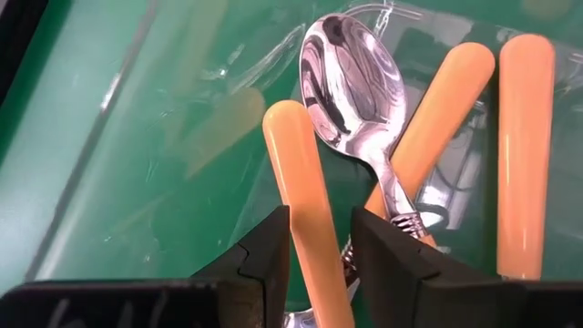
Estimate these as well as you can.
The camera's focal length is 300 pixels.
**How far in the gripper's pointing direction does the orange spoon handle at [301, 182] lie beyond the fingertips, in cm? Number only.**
1.1

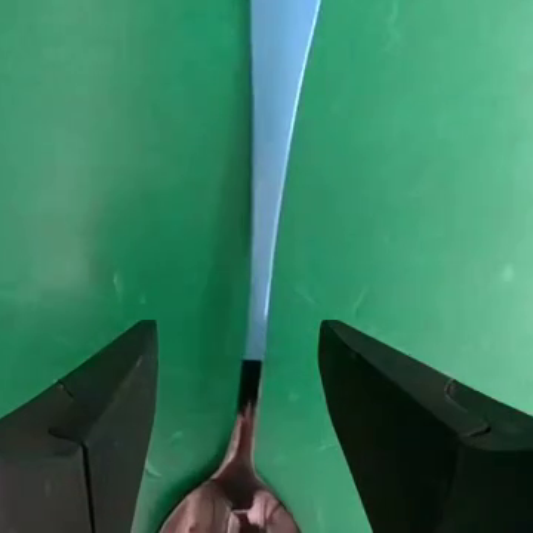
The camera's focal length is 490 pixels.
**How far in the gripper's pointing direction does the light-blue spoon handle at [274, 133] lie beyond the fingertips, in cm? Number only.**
2.9

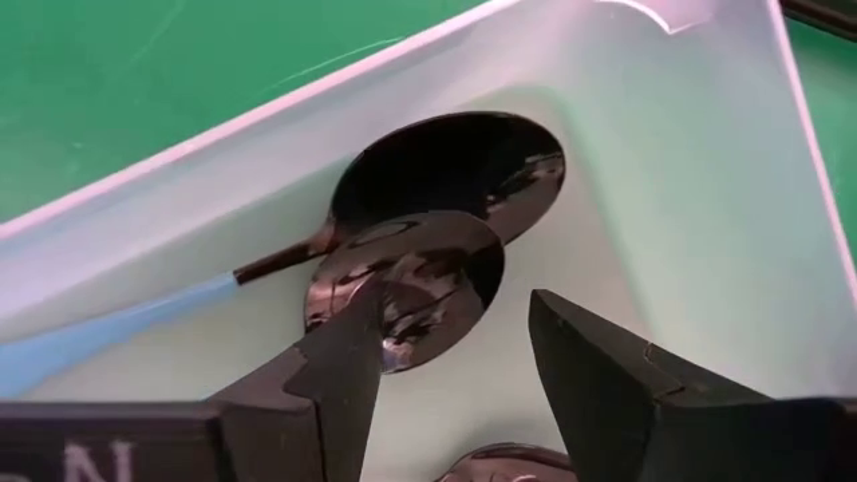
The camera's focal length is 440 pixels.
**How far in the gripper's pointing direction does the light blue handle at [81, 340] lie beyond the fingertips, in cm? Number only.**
1.2

